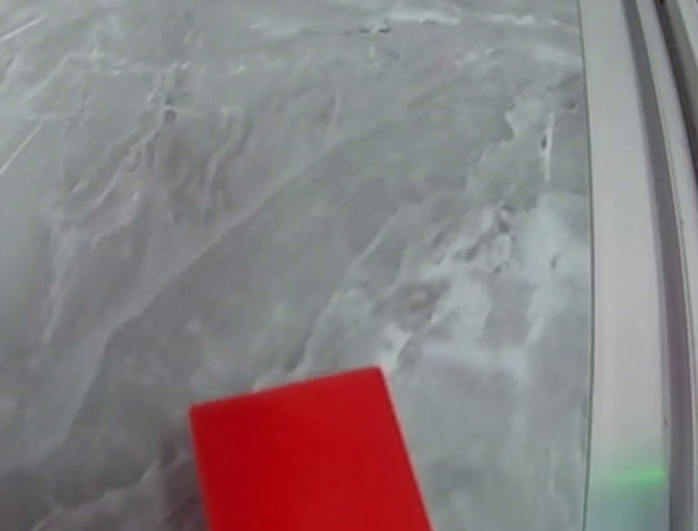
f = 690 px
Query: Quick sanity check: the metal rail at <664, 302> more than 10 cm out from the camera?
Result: Yes.
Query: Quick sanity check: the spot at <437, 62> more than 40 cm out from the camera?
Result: No.
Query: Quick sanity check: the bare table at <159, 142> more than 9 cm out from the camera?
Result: Yes.
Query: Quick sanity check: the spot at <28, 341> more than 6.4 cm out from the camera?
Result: Yes.
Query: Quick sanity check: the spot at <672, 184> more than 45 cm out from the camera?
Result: No.
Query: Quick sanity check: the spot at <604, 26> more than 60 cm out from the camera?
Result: No.
